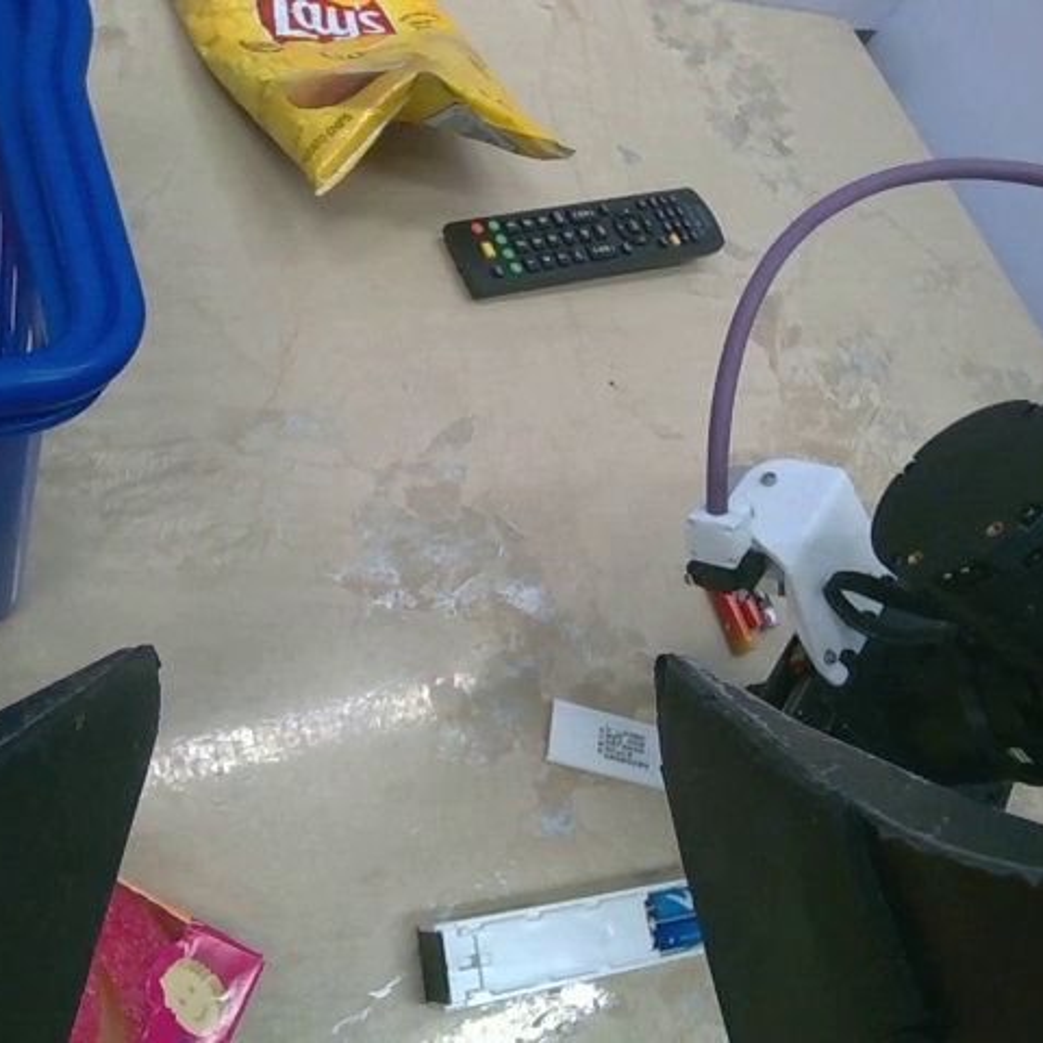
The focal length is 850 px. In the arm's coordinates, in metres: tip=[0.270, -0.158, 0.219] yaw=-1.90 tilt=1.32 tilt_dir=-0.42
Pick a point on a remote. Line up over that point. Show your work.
Remote: at (520, 250)
Spot straight below the gripper: (248, 823)
Error right in the picture ≈ 0.116 m
Error up in the picture ≈ 0.307 m
Picture right, in the arm's axes = (cos(yaw), sin(yaw)) = (cos(-1.90), sin(-1.90)) = (-0.323, -0.946)
Picture up, in the arm's axes = (-sin(yaw), cos(yaw)) = (0.946, -0.323)
Move = error right × picture right + error up × picture up = 0.116 × (-0.323, -0.946) + 0.307 × (0.946, -0.323) = (0.253, -0.209) m
New position = tip + move = (0.270, -0.158) + (0.253, -0.209) = (0.523, -0.367) m
Distance to move = √(0.253² + (-0.209)²) = 0.328 m
Already lined up (within 0.02 m)? 0.328 ≥ 0.02, so no
